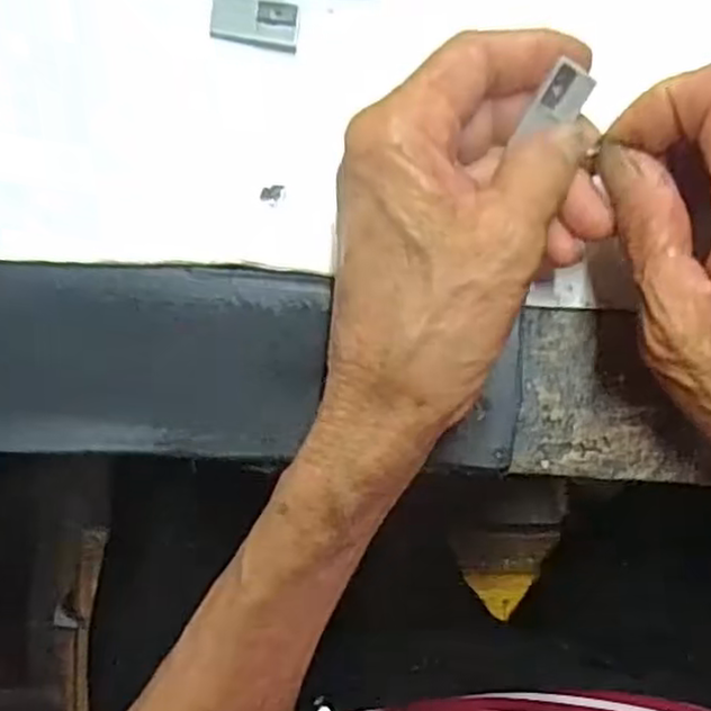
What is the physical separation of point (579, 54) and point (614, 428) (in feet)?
0.388

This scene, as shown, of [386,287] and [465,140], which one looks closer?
[386,287]

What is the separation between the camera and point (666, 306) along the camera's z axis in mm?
213

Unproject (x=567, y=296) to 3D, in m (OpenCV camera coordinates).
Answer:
(0.071, -0.019, 0.261)

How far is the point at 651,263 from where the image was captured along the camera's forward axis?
217 mm

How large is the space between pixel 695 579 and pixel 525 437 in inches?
12.55

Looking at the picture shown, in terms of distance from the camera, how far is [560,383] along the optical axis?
0.265m

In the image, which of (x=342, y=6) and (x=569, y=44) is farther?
(x=342, y=6)

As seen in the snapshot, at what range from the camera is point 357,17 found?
10.50 inches

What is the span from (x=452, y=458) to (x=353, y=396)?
6.3 cm

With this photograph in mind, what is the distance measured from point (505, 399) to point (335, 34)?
0.426ft

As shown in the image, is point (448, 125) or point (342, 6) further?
point (342, 6)

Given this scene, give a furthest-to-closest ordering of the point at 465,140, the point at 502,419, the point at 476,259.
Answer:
the point at 502,419 → the point at 465,140 → the point at 476,259

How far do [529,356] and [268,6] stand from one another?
0.455ft

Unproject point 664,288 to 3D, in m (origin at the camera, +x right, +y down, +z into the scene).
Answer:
(0.085, -0.018, 0.214)

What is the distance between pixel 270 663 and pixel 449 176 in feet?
0.466

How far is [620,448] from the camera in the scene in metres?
0.264

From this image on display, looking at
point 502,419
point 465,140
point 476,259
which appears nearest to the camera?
point 476,259

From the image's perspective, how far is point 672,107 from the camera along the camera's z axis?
21.7cm

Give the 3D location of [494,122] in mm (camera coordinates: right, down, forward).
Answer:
(41, -67, 235)

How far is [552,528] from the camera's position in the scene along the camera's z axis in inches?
19.25

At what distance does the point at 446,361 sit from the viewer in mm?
192

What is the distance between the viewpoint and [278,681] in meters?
0.224
